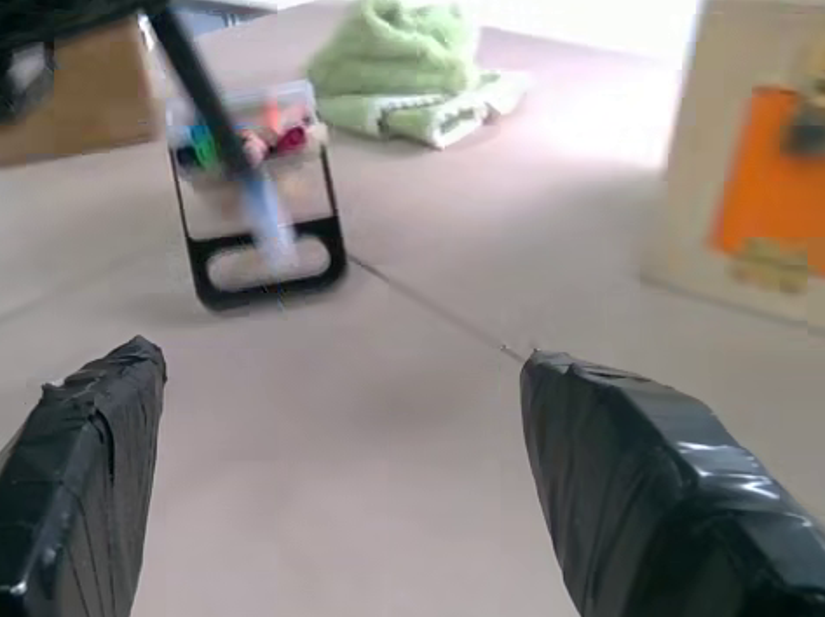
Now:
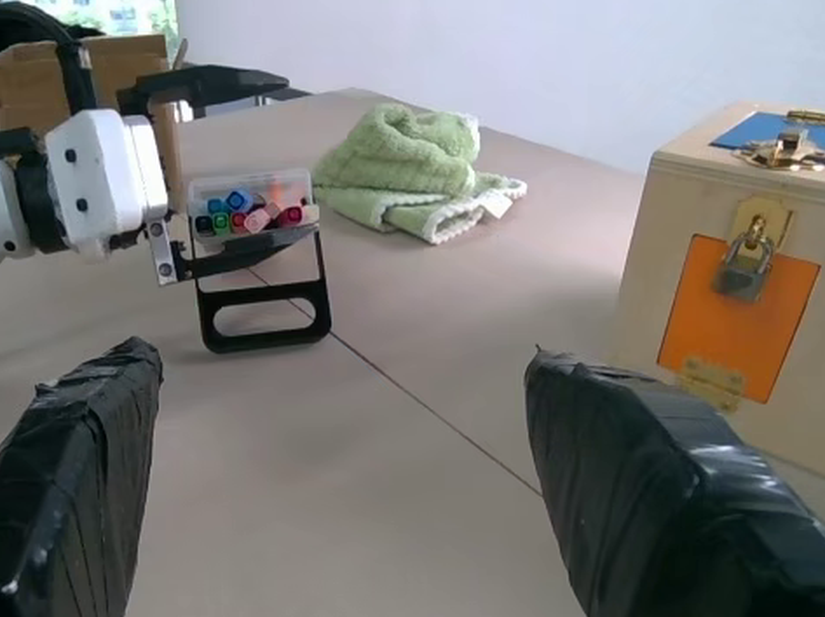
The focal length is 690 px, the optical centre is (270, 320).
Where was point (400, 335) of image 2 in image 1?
[412, 246]
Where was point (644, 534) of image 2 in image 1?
on the gripper
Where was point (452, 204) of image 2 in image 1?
[455, 103]
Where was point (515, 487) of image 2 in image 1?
hidden
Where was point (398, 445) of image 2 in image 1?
[423, 364]
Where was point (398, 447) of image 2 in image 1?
[424, 366]
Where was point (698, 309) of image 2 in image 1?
[761, 177]
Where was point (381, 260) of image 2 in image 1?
[381, 170]
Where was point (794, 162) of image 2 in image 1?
out of view
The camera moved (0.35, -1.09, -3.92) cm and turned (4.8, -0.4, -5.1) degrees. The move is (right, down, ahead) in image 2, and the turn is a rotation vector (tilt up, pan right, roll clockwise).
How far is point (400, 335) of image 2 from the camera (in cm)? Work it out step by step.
Same point in image 1: (412, 246)
Lens distortion: small
Corrected for the turn = (412, 246) rotated by (-4.8, 0.4, 5.1) degrees = (420, 317)
Shift in x = 420 − 400 = 20 px
Pixels from centre = 420 − 270 = 150 px
Depth = (focal length × move right − pixels from centre × move ahead) ÷ shift = (690 × 0.35 − 150 × (-3.92)) ÷ 20 = (241.5 − (-588)) ÷ 20 = 829.5 ÷ 20 = 41.5 cm
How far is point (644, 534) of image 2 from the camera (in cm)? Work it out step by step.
Same point in image 1: it moves with the camera, so can't triangulate
Estimated depth ≈ 6.7 cm
